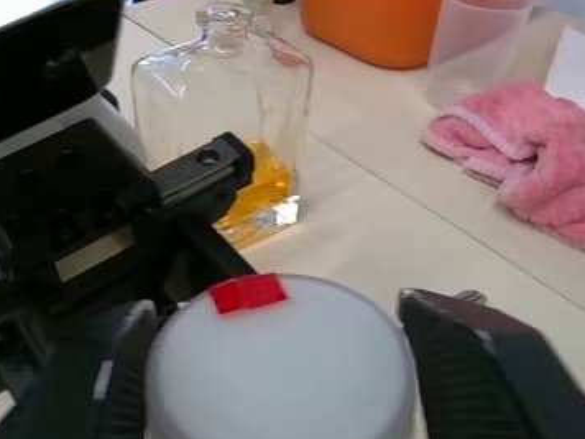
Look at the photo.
<question>Point to the cloth, then give the depth in cm.</question>
<answer>(x=554, y=160), 42.7 centimeters</answer>
<question>I'd like to know the distance between the point at (x=293, y=51) and the point at (x=497, y=395).</question>
<answer>30.9 centimeters</answer>
<question>What is the Euclidean distance between the point at (x=497, y=99) and the point at (x=554, y=252)?</question>
<answer>13.7 centimeters</answer>
